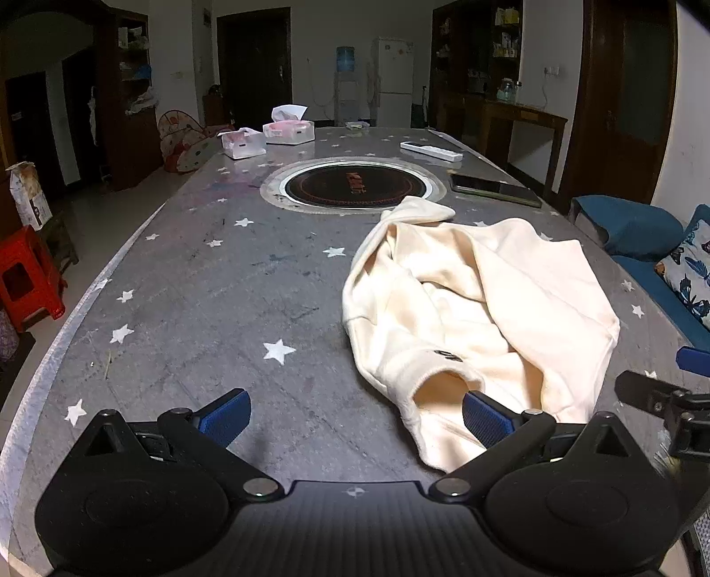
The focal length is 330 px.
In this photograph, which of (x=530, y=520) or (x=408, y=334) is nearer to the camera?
(x=530, y=520)

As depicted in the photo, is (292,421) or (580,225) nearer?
(292,421)

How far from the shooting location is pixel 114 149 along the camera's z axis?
8.405ft

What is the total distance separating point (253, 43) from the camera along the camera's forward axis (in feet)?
10.810

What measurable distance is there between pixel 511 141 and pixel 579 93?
105.6 cm

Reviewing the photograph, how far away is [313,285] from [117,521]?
0.271 m

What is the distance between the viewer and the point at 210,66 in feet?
10.578

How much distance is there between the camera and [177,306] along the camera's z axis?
280 millimetres

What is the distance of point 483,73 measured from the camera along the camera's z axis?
288.8 cm

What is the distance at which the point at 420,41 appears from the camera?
3.516m

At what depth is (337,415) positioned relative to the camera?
200mm

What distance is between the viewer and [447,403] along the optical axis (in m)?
0.194

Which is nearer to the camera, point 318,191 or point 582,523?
point 582,523

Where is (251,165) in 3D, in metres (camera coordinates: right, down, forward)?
(-0.228, -0.316, 0.637)

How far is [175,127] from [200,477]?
443.4cm

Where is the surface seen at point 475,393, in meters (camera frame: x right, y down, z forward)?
(0.051, 0.035, 0.132)

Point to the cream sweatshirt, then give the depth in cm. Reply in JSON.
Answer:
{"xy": [479, 302], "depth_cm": 27.8}

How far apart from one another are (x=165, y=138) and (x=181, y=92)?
622 millimetres
